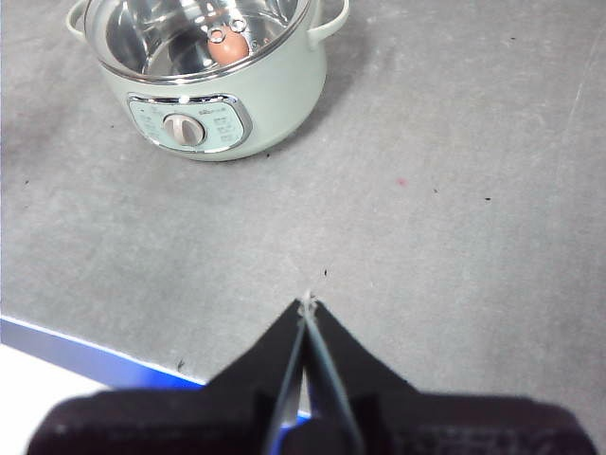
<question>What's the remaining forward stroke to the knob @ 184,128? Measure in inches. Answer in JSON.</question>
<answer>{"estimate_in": 12.2}</answer>
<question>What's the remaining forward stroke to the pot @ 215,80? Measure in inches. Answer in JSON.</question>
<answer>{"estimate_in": 11.6}</answer>
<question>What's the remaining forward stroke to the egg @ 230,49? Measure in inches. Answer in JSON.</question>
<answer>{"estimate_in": 16.5}</answer>
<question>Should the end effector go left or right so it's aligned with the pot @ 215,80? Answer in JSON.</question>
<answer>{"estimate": "left"}</answer>
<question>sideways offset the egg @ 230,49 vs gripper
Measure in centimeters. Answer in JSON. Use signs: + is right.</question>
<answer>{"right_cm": -9.0}</answer>
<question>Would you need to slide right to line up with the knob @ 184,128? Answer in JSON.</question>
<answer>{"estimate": false}</answer>
